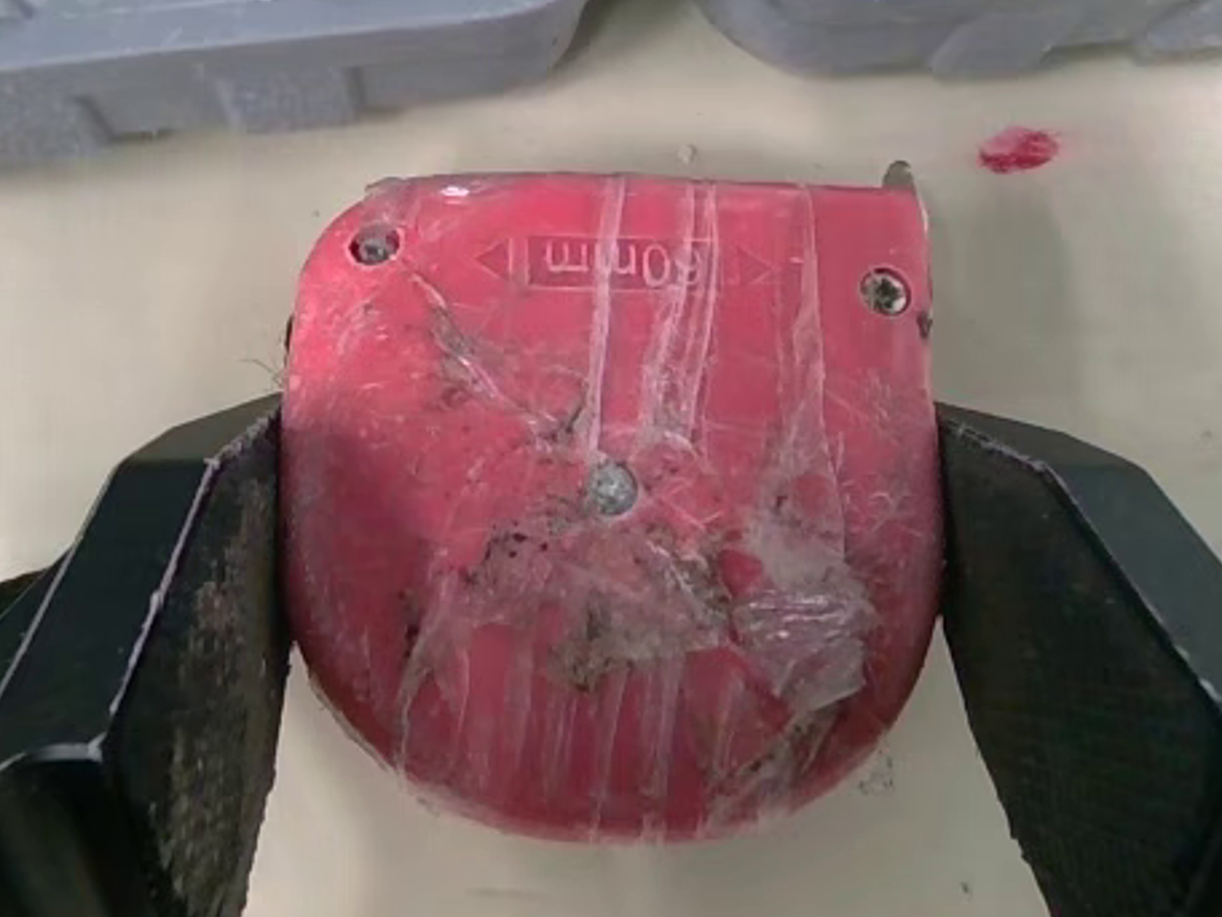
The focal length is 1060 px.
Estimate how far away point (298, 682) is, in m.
0.095
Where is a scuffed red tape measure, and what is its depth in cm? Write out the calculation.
Location: (615, 441)
Edge pixels: (612, 178), (612, 837)
Size in the image = 837 − 178 = 659 px
Real size ≈ 5.5 cm
Depth = focal length × real size ÷ size in the image = 1060 × 5.5 ÷ 659 = 8.8 cm
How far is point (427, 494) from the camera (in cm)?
8.7
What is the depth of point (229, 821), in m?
0.076
